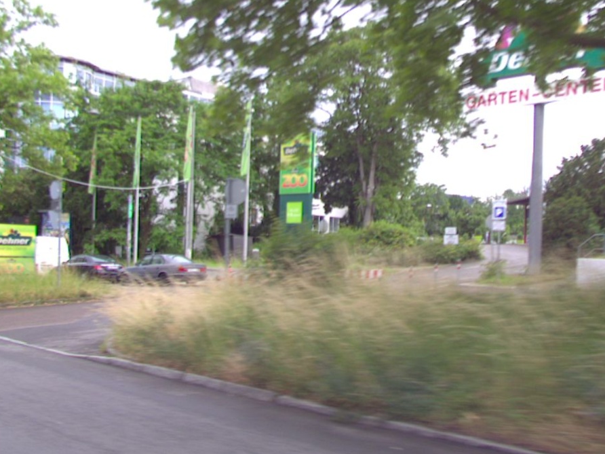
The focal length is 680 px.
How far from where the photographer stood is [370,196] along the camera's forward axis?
51.4 m

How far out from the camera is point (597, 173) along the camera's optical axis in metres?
33.2

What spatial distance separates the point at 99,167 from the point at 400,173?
2207 centimetres

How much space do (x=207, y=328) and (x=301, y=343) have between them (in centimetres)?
174

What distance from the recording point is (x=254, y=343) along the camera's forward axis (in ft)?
26.0

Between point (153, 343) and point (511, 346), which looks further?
point (153, 343)

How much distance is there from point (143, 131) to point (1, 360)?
34.8 metres

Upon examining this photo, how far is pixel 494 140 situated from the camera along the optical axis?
1038 cm

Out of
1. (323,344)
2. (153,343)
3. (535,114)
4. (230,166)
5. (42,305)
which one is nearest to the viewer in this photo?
(323,344)

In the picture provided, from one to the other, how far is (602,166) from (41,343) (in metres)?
28.1

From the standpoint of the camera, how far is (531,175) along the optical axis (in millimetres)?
27654

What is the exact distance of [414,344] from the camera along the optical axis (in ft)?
22.5

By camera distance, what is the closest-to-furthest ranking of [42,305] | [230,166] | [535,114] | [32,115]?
[42,305] → [32,115] → [535,114] → [230,166]

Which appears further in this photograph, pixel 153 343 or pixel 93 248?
pixel 93 248

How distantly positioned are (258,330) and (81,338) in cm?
722

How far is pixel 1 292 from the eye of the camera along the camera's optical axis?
827 inches

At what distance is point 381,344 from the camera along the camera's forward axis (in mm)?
6864

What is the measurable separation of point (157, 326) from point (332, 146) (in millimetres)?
49417

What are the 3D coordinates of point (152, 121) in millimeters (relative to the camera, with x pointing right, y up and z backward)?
(-9658, 6614, -44954)

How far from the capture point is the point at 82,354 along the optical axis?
37.4 feet

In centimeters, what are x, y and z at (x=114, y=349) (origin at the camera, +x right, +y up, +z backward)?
(-302, -192, -1112)

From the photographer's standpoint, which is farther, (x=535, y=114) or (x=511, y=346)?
(x=535, y=114)

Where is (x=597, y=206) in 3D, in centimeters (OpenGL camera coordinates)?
(1400, 93, -3123)
